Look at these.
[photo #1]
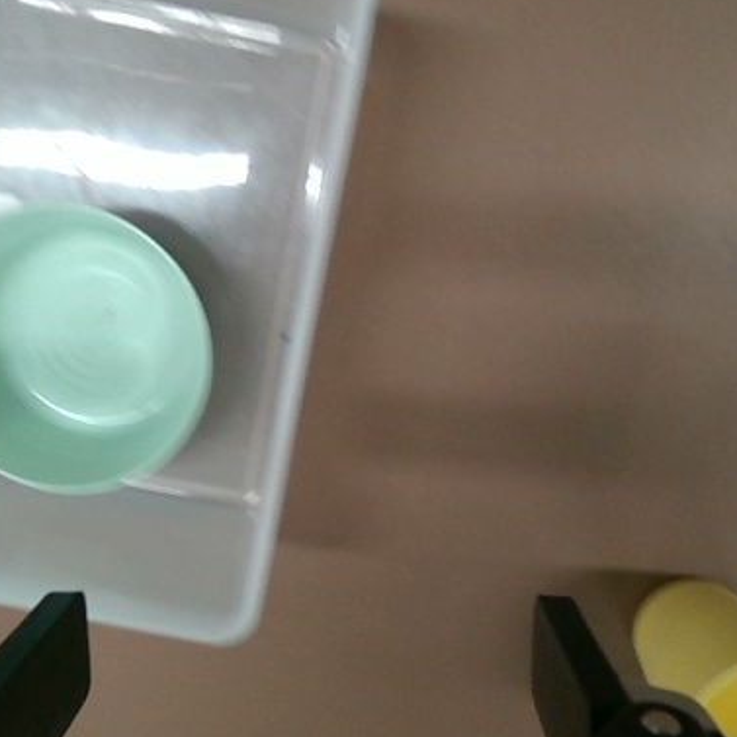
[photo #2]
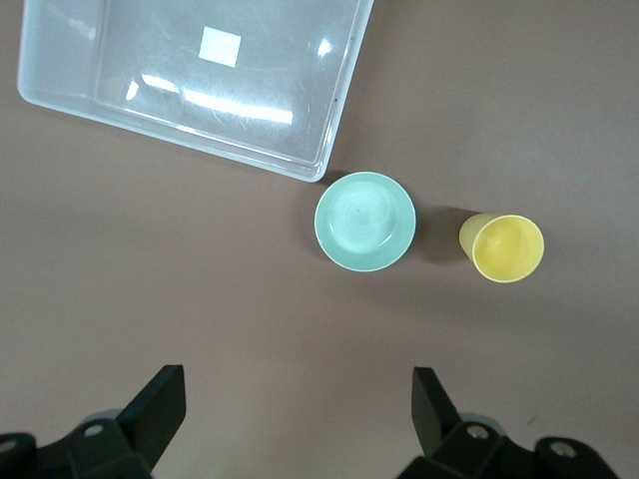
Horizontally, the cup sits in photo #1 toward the left.
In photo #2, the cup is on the right.
